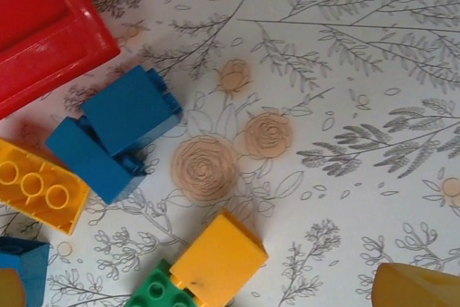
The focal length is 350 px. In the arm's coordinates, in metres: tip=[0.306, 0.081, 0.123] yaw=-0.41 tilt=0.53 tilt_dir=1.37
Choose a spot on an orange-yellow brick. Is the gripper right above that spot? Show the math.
Orange-yellow brick: pixel (226, 254)
Spot straight below the gripper: (216, 236)
Error right in the image: about 0.004 m
Error up in the image: about -0.009 m
Image right, in the arm's axes = (cos(yaw), sin(yaw)) = (cos(-0.41), sin(-0.41)) = (0.917, -0.399)
Image up, in the arm's axes = (-sin(yaw), cos(yaw)) = (0.399, 0.917)
Move = error right * image right + error up * image up = 0.004 * (0.917, -0.399) + (-0.009) * (0.399, 0.917) = (0.000, -0.010) m
Target = tip + move = (0.306, 0.081) + (0.000, -0.010) = (0.306, 0.071) m
Distance to move = sqrt(0.000^2 + (-0.010)^2) = 0.010 m
Lined up (within 0.02 m)? 0.010 < 0.02, so yes
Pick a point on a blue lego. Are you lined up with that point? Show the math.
Blue lego: pixel (23, 254)
Spot straight below the gripper: (216, 236)
Error right in the image: about -0.103 m
Error up in the image: about -0.011 m
Image right, in the arm's axes = (cos(yaw), sin(yaw)) = (cos(-0.41), sin(-0.41)) = (0.917, -0.399)
Image up, in the arm's axes = (-sin(yaw), cos(yaw)) = (0.399, 0.917)
Move = error right * image right + error up * image up = -0.103 * (0.917, -0.399) + (-0.011) * (0.399, 0.917) = (-0.099, 0.031) m
Target = tip + move = (0.306, 0.081) + (-0.099, 0.031) = (0.207, 0.112) m
Distance to move = sqrt((-0.099)^2 + 0.031^2) = 0.104 m
Lined up (within 0.02 m)? 0.104 >= 0.02, so no
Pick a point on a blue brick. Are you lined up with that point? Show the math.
Blue brick: pixel (134, 110)
Spot straight below the gripper: (216, 236)
Error right in the image: about -0.041 m
Error up in the image: about 0.063 m
Image right, in the arm's axes = (cos(yaw), sin(yaw)) = (cos(-0.41), sin(-0.41)) = (0.917, -0.399)
Image up, in the arm's axes = (-sin(yaw), cos(yaw)) = (0.399, 0.917)
Move = error right * image right + error up * image up = -0.041 * (0.917, -0.399) + 0.063 * (0.399, 0.917) = (-0.012, 0.074) m
Target = tip + move = (0.306, 0.081) + (-0.012, 0.074) = (0.294, 0.155) m
Distance to move = sqrt((-0.012)^2 + 0.074^2) = 0.075 m
Lined up (within 0.02 m)? 0.075 >= 0.02, so no
